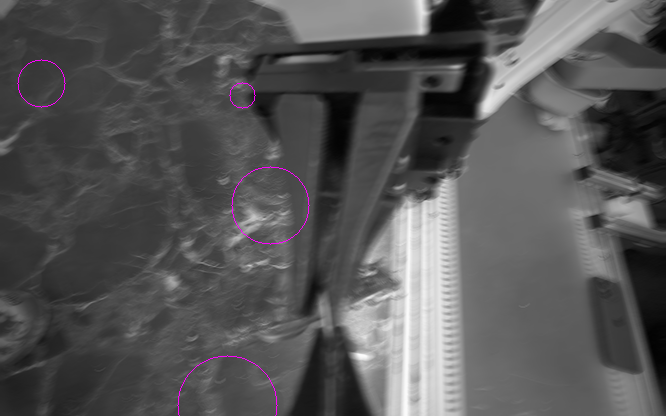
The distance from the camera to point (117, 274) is 31.7 centimeters.
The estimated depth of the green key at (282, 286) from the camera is 36.3 centimeters.
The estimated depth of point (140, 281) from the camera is 32.1 centimeters.
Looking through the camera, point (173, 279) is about 33.0 centimeters away.
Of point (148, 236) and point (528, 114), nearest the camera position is point (148, 236).
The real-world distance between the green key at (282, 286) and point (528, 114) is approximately 74.1 centimeters.
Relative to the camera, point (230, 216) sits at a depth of 37.4 centimeters.
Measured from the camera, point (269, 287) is 35.7 centimeters away.
